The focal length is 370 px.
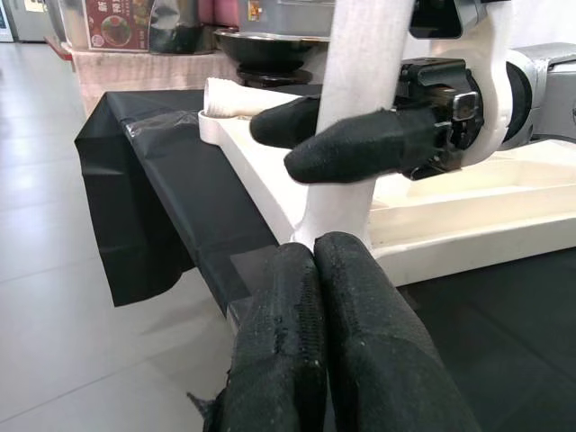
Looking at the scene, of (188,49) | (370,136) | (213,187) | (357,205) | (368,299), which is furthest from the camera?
(188,49)

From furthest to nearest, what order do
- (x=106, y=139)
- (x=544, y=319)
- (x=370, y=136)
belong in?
(x=106, y=139), (x=544, y=319), (x=370, y=136)

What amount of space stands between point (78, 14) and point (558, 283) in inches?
49.71

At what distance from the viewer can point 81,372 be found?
2.764ft

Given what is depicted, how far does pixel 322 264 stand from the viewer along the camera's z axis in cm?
8.3

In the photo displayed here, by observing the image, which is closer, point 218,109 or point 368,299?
point 368,299

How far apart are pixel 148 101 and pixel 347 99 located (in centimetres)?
52.8

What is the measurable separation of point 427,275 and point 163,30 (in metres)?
1.15

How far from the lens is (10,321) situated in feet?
3.09

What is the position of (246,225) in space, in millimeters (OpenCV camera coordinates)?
(-44, 10, 325)

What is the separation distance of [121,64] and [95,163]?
0.53 m

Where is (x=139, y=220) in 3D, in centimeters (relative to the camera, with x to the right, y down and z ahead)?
(-32.6, 1.4, 75.6)

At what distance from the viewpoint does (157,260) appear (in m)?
0.82

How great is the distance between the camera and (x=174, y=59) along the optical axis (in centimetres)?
113.8

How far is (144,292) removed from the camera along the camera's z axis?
2.823ft

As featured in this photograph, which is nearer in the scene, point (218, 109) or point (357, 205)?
point (357, 205)

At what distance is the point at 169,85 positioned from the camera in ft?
3.82

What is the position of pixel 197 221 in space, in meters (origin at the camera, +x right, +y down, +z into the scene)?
(-0.087, 0.007, 0.326)

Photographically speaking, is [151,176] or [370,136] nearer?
[370,136]

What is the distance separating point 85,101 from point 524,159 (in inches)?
43.96

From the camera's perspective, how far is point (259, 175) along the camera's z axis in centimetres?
32.3

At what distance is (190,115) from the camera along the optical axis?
1.760 feet

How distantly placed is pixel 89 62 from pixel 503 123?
3.751 ft
